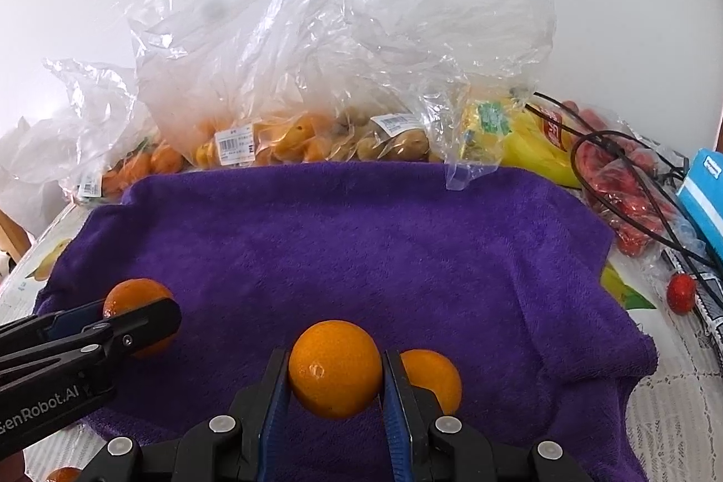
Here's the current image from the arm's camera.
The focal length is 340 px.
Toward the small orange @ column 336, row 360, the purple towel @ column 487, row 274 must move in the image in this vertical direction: down.
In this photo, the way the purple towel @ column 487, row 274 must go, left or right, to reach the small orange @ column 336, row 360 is left.
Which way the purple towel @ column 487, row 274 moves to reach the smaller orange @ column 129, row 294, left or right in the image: left.
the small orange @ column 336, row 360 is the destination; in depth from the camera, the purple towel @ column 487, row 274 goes closer
